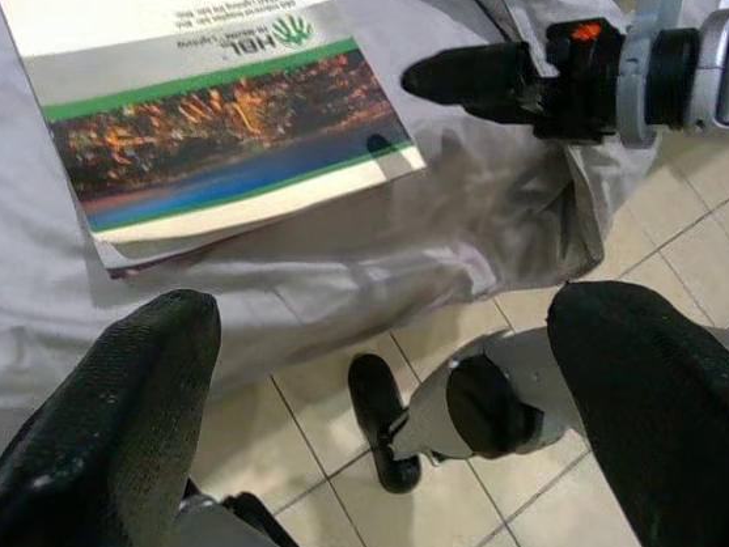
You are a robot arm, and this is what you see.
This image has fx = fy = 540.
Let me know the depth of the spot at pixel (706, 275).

102.1 cm

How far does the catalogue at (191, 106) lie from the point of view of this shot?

29.7 cm

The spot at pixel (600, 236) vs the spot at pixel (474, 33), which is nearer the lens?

the spot at pixel (474, 33)

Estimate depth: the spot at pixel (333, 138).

32.1 cm

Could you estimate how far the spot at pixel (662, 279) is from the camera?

98.4 cm

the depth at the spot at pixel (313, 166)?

31.3 cm

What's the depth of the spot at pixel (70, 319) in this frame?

26.2 cm

